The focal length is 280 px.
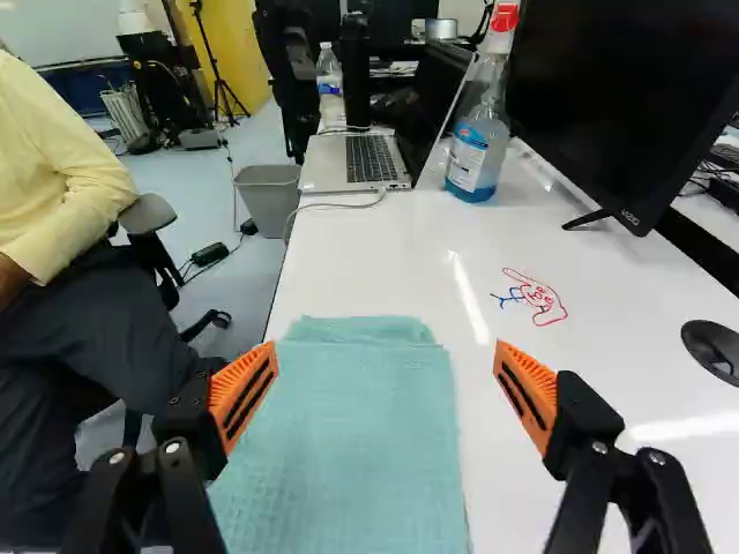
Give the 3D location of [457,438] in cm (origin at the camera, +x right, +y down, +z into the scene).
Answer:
(6.4, 12.4, 22.8)

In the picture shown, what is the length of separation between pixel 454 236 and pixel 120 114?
159.24 inches

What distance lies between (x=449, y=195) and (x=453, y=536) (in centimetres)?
49.3

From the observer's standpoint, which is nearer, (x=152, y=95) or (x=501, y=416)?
(x=501, y=416)

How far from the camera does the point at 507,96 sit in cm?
68.1

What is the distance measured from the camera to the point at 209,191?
7.308ft

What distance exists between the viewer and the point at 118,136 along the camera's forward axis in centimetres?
313.8

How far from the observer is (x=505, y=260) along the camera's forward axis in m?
0.39

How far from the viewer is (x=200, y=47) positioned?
3005 millimetres

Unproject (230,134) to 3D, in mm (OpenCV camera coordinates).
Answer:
(-1754, -1800, 3206)

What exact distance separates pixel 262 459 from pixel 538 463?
0.701 ft

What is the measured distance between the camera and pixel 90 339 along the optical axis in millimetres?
438

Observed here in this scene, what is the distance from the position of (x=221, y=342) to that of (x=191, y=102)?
2919 millimetres

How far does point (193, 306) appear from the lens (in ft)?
4.45

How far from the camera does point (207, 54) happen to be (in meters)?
3.06

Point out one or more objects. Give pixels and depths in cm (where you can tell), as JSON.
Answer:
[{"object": "white table", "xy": [358, 260], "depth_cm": 38.9}, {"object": "open laptop", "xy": [367, 158], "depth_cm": 62.3}, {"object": "round black disc", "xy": [714, 346]}, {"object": "monitor", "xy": [629, 92], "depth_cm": 35.9}, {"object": "green towel", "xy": [346, 462], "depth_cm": 21.0}, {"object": "spray bottle", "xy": [477, 127], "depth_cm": 43.7}]

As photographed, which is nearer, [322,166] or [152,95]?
[322,166]

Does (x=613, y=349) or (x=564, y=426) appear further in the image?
(x=613, y=349)
